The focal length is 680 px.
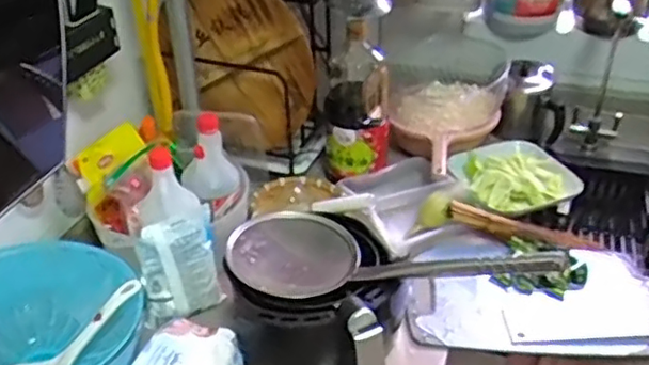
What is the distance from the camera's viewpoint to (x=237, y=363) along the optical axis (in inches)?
32.33

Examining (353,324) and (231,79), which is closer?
(353,324)

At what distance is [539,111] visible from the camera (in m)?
1.266

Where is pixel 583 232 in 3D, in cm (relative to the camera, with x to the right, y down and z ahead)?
(47.2, 9.0, 123.1)

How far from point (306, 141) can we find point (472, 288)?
41.7 centimetres

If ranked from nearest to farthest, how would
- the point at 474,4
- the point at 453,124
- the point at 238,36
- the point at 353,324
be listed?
the point at 353,324
the point at 238,36
the point at 453,124
the point at 474,4

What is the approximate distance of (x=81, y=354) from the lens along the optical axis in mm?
795

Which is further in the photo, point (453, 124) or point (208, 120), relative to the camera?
point (453, 124)

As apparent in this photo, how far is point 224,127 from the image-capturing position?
3.580ft

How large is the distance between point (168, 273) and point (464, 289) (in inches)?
16.49

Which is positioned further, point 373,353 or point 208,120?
point 208,120

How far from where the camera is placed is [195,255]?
913 mm

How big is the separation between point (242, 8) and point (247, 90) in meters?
0.131

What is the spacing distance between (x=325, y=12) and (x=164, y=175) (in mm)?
428

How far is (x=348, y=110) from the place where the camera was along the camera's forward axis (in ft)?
3.722

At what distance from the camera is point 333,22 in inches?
45.73

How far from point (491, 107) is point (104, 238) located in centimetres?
72.7

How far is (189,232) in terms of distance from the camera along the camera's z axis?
2.989 ft

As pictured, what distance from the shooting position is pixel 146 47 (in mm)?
1036

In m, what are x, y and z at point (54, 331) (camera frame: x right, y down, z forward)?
(-0.349, 0.193, 0.875)

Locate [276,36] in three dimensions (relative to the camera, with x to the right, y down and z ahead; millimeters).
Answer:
(-75, -229, 1063)

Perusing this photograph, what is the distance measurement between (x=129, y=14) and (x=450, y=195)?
1.886ft

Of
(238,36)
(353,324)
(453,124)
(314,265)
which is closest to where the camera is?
(353,324)
